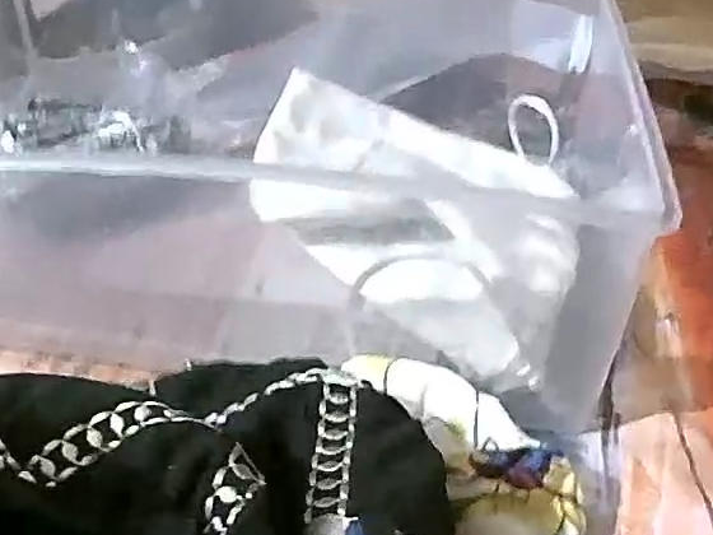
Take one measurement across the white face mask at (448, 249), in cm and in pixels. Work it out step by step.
Physical size: about 7.2 cm
Opposite edges: (267, 179), (565, 295)
Apparent size = sqrt((565 - 267)^2 + (295 - 179)^2) = 320 px
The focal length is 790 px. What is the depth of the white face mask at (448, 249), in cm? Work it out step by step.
Distance = focal length * physical size / apparent size = 790 * 7.2 / 320 = 17.8 cm
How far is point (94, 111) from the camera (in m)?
0.29
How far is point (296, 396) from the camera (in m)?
0.14
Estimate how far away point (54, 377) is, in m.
0.15
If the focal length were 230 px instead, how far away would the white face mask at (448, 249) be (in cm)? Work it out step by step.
Distance = focal length * physical size / apparent size = 230 * 7.2 / 320 = 5.2 cm
